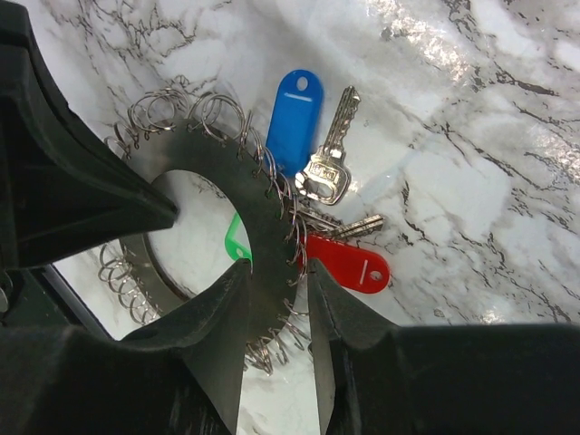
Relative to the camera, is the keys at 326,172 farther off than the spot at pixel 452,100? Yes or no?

yes

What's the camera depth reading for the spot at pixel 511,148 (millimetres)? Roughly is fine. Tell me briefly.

Looks like 133 mm.

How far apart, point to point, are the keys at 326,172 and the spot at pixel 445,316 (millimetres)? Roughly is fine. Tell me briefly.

About 85 mm, straight-line.

